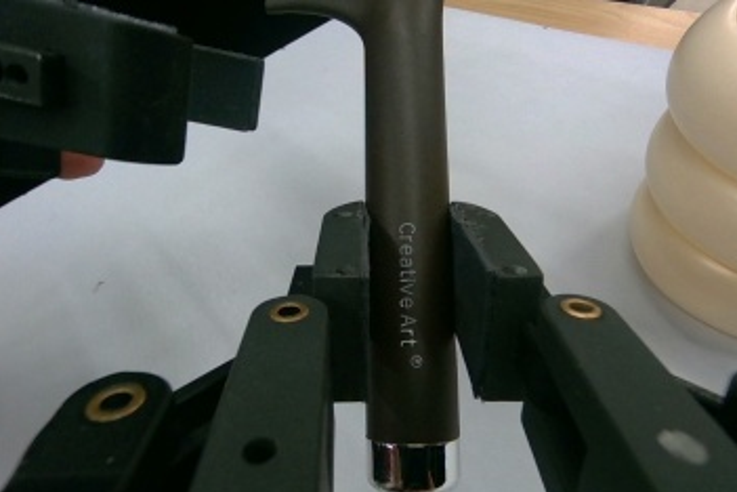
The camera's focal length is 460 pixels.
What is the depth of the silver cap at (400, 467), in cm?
8.6
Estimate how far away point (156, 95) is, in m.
0.077
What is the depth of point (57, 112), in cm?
7.4
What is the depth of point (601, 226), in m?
0.220
